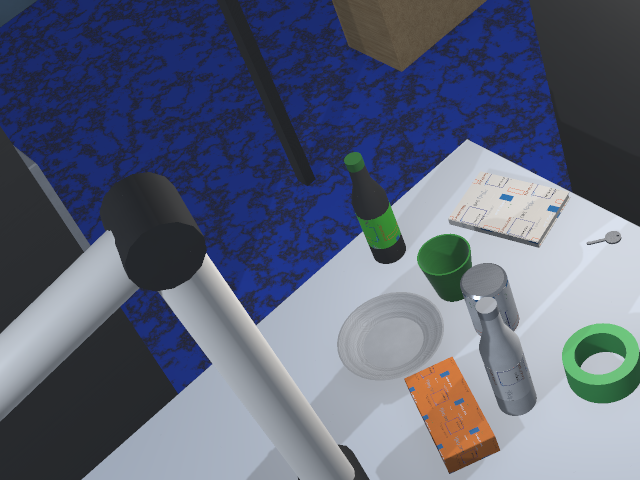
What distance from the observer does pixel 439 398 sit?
1.846 metres

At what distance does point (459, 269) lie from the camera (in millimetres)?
1949

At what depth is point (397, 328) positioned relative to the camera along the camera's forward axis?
2.011 meters

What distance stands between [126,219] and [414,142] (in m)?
2.280

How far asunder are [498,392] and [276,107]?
1.634m

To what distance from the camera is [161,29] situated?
426.8 cm

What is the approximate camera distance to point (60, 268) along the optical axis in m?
2.601

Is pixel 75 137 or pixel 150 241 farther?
pixel 75 137

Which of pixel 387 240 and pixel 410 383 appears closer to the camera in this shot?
pixel 410 383

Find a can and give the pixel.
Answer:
(489, 286)

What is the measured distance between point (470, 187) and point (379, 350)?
366mm

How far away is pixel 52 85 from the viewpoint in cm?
424.0

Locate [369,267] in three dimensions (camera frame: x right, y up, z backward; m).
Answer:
(0.087, -0.048, -2.128)

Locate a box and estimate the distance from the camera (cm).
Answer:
(452, 415), 181.8 cm

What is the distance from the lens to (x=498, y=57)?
3.613m

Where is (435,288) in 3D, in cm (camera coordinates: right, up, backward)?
(19.0, -8.0, -200.3)

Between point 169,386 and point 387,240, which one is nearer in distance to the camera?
point 387,240

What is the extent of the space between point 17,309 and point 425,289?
97.2cm

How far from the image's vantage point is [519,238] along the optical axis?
205.1 cm
